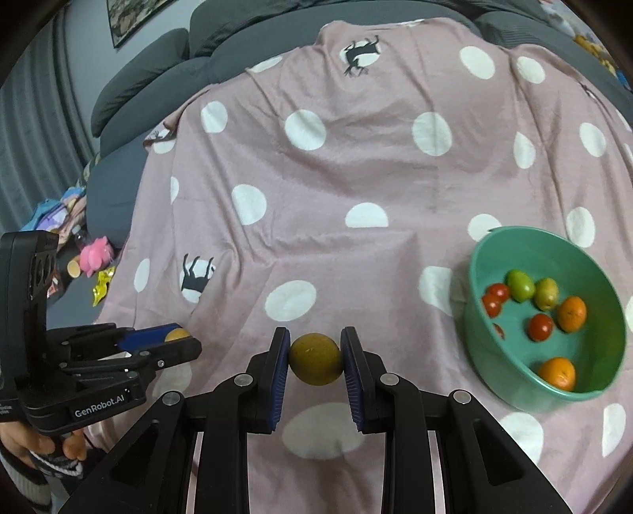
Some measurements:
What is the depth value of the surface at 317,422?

Approximately 18.3 cm

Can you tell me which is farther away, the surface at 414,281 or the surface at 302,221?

The surface at 302,221

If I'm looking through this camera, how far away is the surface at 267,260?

Approximately 38.4 cm

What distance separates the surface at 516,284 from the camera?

Approximately 21.3 cm

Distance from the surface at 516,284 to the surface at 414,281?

Approximately 13.2 cm

